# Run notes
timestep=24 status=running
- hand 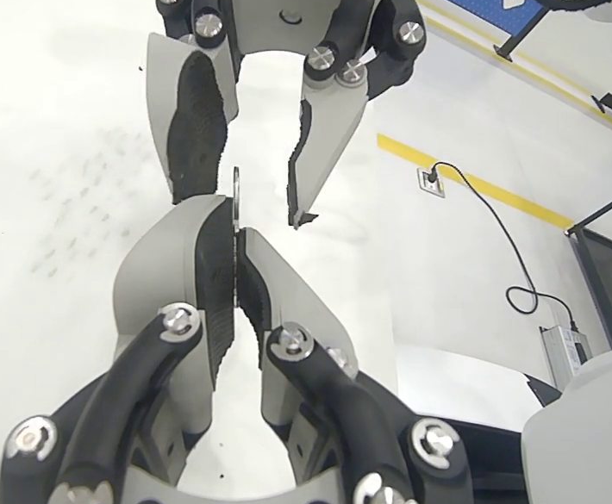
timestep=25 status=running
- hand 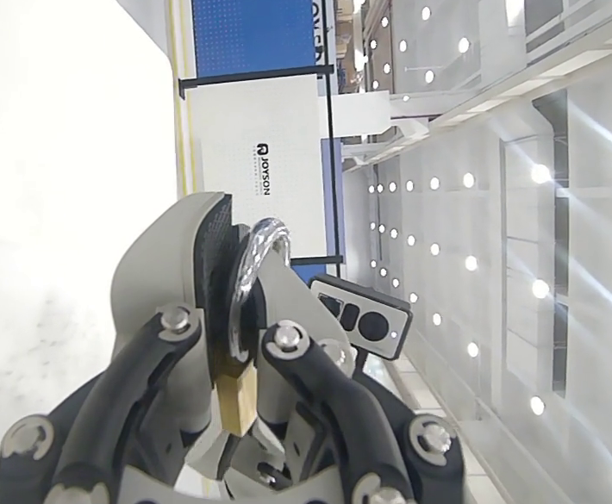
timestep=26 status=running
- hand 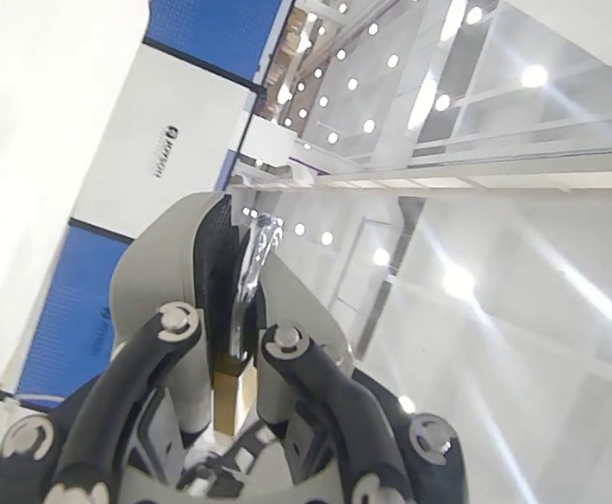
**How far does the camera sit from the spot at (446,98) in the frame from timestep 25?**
The spot at (446,98) in the frame from timestep 25 is at a depth of 6.43 metres.

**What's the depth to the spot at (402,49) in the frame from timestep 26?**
The camera is separated from the spot at (402,49) in the frame from timestep 26 by 6.66 metres.

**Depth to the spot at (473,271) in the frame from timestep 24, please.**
The spot at (473,271) in the frame from timestep 24 has a depth from the camera of 1.68 metres.

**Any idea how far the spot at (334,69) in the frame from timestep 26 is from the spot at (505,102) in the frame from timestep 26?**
The distance from the spot at (334,69) in the frame from timestep 26 to the spot at (505,102) in the frame from timestep 26 is 3.28 metres.

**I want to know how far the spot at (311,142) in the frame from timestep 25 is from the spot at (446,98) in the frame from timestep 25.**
In the real scene, the spot at (311,142) in the frame from timestep 25 and the spot at (446,98) in the frame from timestep 25 are separated by 3.98 metres, point to point.

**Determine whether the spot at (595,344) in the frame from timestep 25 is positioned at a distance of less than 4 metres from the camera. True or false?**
false

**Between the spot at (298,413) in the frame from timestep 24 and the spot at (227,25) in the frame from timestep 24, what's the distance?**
A straight line from the spot at (298,413) in the frame from timestep 24 to the spot at (227,25) in the frame from timestep 24 would be 0.12 metres long.

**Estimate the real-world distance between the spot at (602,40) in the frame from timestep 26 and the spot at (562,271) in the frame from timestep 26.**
The straight-line distance between the spot at (602,40) in the frame from timestep 26 and the spot at (562,271) in the frame from timestep 26 is 2.46 metres.

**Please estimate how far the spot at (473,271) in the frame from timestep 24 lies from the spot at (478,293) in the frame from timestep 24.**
From the spot at (473,271) in the frame from timestep 24 to the spot at (478,293) in the frame from timestep 24 it is 0.09 metres.

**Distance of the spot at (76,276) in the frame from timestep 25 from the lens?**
Along the camera's viewing axis, the spot at (76,276) in the frame from timestep 25 is 0.34 metres out.

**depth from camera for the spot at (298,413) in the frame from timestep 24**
As far as I can tell, the spot at (298,413) in the frame from timestep 24 is 0.08 metres from the camera.

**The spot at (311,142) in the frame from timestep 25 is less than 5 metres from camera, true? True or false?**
true

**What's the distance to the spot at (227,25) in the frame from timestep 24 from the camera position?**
The depth of the spot at (227,25) in the frame from timestep 24 is 0.13 metres.

